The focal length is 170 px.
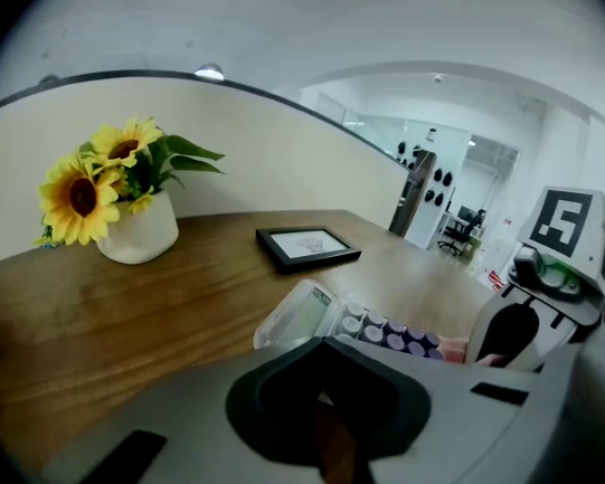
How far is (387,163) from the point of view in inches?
27.63

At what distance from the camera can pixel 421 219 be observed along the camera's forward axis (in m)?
2.850

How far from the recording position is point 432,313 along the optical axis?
18.8cm

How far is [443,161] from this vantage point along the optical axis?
7.760 feet

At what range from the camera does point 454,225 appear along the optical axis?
3033 millimetres

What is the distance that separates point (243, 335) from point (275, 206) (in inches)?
14.33

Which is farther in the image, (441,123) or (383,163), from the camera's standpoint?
(441,123)

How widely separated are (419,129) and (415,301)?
3.944m

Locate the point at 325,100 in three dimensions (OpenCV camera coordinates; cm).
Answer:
(43.2, -307.6, 304.8)

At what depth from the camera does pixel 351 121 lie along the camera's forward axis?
3.487 meters

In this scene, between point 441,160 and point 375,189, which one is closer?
point 375,189

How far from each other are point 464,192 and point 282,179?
410.0cm

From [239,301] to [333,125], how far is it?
51.6 centimetres

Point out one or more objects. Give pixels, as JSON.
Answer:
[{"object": "calculator", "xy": [328, 318]}]

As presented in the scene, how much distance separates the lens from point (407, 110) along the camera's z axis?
2.593m

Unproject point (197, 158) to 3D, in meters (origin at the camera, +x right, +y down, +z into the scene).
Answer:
(-0.204, -0.163, 0.287)

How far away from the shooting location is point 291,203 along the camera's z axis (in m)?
0.481

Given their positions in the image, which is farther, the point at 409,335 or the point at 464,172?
the point at 464,172
